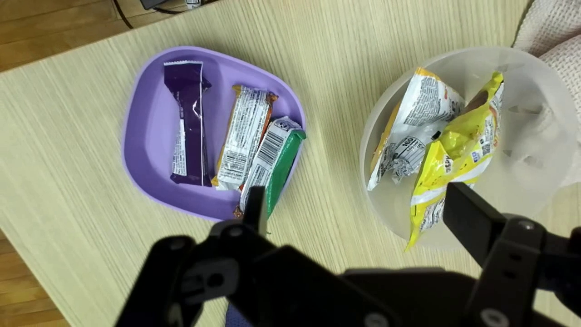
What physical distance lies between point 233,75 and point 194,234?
211 millimetres

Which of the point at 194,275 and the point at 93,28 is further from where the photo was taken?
the point at 93,28

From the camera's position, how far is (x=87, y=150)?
0.385 meters

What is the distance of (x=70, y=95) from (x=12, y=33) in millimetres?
928

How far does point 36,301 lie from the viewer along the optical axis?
4.416ft

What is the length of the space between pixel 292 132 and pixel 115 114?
203 mm

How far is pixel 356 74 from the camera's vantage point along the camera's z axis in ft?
1.195

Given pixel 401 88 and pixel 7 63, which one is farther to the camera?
pixel 7 63

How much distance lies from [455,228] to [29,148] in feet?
1.463

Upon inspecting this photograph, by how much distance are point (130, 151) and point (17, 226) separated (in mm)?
200

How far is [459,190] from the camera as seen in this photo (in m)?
0.145

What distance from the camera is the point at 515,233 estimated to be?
0.106m

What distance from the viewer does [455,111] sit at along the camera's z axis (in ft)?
1.036

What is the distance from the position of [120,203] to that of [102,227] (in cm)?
4.4

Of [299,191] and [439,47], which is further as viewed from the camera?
[299,191]

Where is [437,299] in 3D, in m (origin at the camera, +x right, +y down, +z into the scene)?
(0.036, 0.035, 0.083)

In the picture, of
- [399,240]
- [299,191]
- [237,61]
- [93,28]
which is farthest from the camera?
[93,28]

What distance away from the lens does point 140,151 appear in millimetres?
378

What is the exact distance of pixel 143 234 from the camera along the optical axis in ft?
1.403

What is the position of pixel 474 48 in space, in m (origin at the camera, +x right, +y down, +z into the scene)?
(0.151, -0.093, 0.278)

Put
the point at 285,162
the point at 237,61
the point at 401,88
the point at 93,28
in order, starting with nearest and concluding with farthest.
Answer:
1. the point at 401,88
2. the point at 237,61
3. the point at 285,162
4. the point at 93,28

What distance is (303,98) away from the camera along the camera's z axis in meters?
0.372

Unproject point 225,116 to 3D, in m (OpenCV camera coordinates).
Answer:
(-0.077, -0.049, 0.374)
